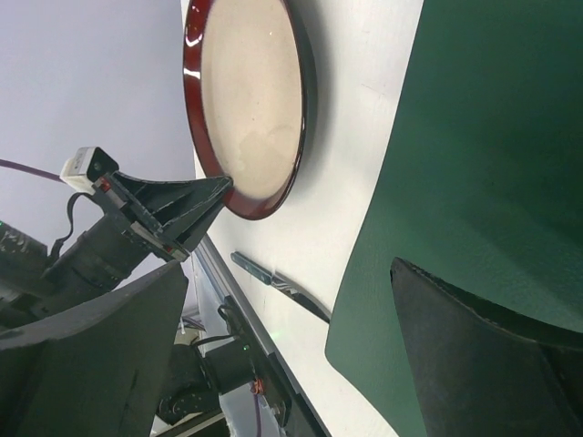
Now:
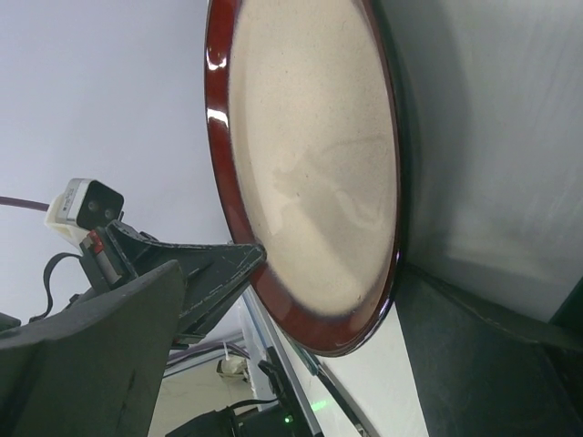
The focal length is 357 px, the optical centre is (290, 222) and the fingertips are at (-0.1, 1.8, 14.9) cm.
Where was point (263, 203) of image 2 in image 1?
[227, 143]
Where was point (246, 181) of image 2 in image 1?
[214, 130]
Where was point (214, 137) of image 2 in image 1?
[189, 90]
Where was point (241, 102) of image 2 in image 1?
[210, 73]
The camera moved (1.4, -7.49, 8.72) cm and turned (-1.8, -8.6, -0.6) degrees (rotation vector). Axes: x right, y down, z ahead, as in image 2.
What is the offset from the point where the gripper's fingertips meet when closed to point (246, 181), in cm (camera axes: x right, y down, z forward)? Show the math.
Same point in image 1: (214, 130)
Lens distortion: small
With the camera's turn undone = (214, 130) rotated by (1.8, 8.6, 0.6) degrees = (269, 119)
Shift in y = 119 - 181 = -62 px
Pixels from centre = 119 - 222 = -103 px
Depth = (focal length * move down - pixels from centre * move ahead) / shift = (357 * (-7.49) - (-103) * 8.72) / (-62) = (-2673.93 - (-898.16)) / (-62) = -1775.77 / (-62) = 28.6 cm
Right of the camera = (x - centre x) * depth / focal length = (246 - 290) * 28.6 / 357 = -3.5 cm
Down from the camera = (y - centre y) * depth / focal length = (181 - 222) * 28.6 / 357 = -3.3 cm
From the fingertips = (right, down, depth) - fingertips = (-3.5, -3.3, 28.6) - (-0.1, 1.8, 14.9) = (-3.4, -5.1, 13.7) cm
Between the fingers? no
